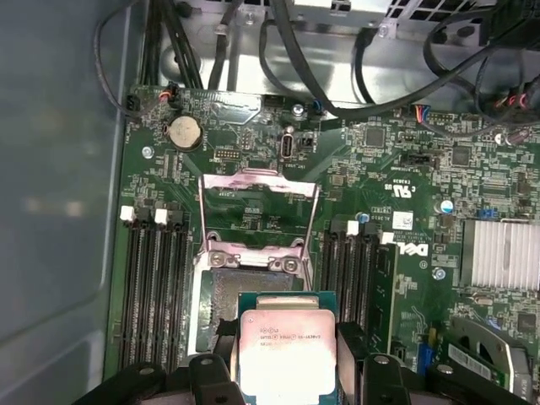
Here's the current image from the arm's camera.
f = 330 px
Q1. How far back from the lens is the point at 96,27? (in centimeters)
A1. 17.7

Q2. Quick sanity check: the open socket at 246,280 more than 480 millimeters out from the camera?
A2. No

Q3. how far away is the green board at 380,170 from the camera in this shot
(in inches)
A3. 8.7

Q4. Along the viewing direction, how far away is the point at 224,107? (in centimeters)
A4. 22.0

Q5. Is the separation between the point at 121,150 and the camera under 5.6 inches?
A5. No

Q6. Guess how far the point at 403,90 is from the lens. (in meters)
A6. 0.236

